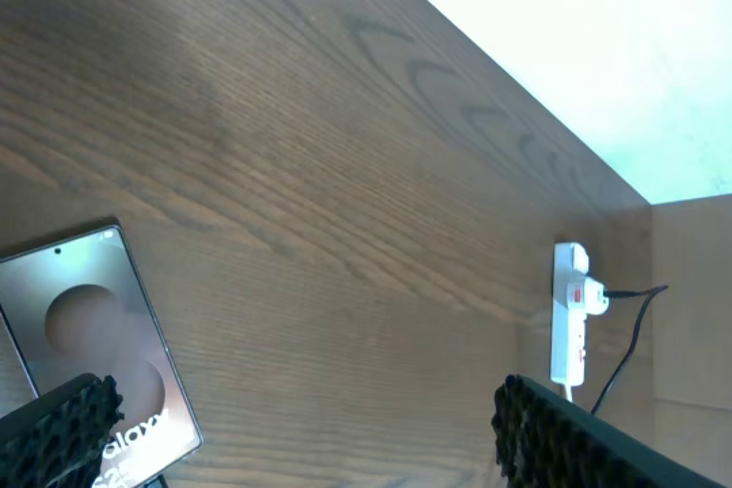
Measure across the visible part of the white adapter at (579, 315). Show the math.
True span ~ 20.6 cm
Edges: (578, 385), (581, 246)
Span in pixels = sqrt((581 - 578)**2 + (385 - 246)**2) = 139 px
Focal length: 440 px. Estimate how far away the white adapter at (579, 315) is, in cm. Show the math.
Distance = focal length * true span / span in pixels = 440 * 20.6 / 139 = 65.2 cm
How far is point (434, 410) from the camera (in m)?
0.47
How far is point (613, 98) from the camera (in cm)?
64.8
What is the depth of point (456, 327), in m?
0.51
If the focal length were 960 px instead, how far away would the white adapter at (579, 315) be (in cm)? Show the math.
Distance = focal length * true span / span in pixels = 960 * 20.6 / 139 = 142.3 cm
